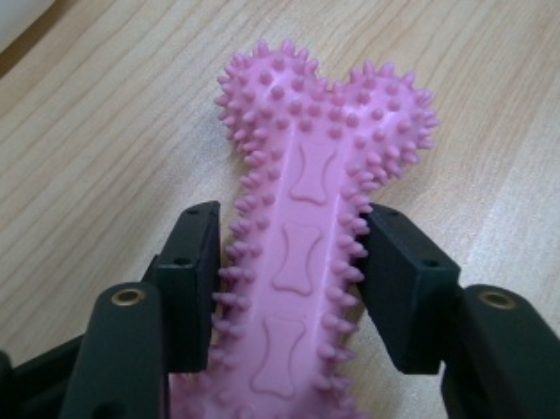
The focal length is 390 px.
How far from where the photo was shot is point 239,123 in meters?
0.094

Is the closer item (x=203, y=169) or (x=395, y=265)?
(x=395, y=265)

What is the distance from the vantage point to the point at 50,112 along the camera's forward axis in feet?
0.394

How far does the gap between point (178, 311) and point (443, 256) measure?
0.050 m

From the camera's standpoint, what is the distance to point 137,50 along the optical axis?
13.0 cm

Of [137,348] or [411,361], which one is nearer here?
[137,348]

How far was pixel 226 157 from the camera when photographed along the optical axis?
12.0cm

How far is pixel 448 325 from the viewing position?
0.237 ft

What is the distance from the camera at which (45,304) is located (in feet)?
0.335

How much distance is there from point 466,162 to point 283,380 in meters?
0.091

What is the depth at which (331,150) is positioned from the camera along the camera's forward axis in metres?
0.088

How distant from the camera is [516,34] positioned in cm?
14.2

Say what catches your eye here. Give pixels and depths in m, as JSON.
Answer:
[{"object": "bone", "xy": [301, 256], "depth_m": 0.081}]

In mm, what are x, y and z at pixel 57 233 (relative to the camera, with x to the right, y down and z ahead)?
(-66, 7, 108)

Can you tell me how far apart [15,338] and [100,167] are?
5.4 centimetres

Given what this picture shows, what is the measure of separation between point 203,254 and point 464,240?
8.2 centimetres

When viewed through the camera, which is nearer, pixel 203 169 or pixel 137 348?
pixel 137 348

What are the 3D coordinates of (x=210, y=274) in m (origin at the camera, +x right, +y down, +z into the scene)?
(-0.014, 0.013, 0.079)
